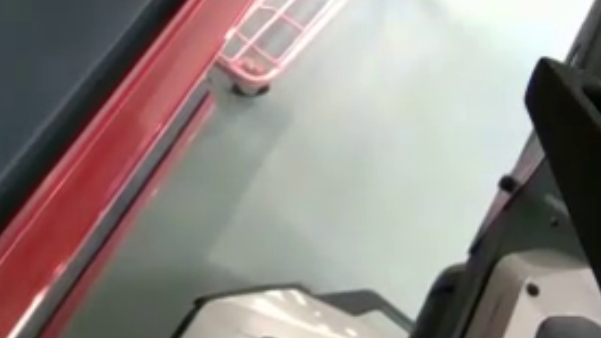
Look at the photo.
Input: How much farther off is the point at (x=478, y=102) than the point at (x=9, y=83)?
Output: 1.42 m more distance.
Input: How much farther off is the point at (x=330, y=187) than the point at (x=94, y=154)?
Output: 1.16 m more distance.
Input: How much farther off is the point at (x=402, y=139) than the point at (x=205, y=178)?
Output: 0.26 m more distance.
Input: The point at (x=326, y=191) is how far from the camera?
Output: Maybe 1.38 m.
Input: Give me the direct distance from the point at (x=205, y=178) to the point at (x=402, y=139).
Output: Approximately 0.46 m.
